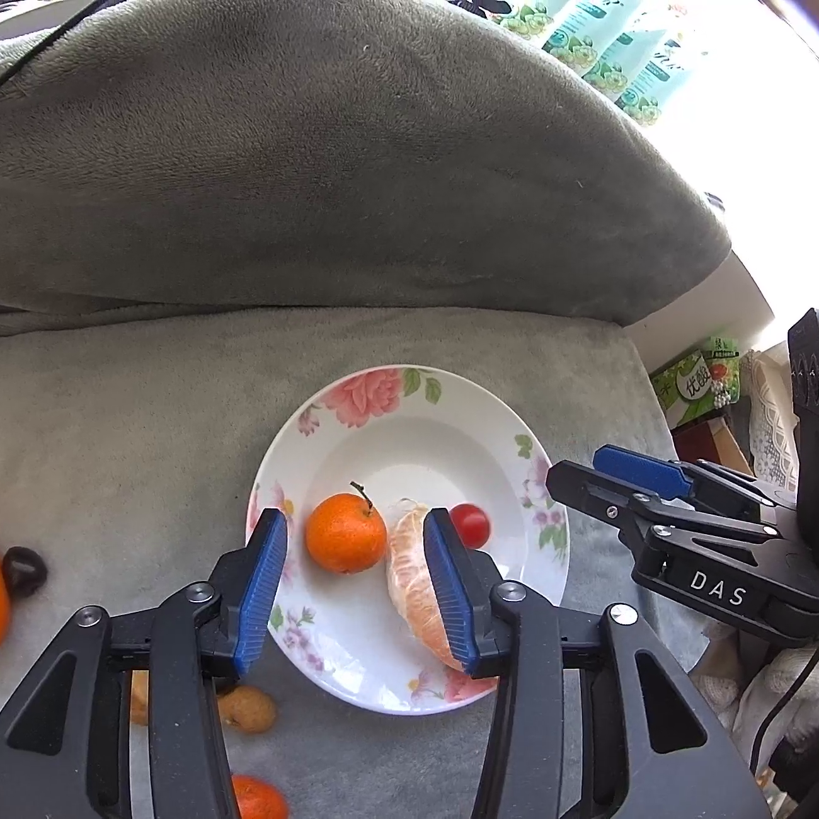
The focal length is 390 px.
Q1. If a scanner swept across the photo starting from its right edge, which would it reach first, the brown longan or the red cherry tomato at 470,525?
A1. the red cherry tomato

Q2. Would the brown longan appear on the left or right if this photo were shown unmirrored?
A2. left

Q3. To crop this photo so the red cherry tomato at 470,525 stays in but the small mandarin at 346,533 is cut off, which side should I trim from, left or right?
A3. left

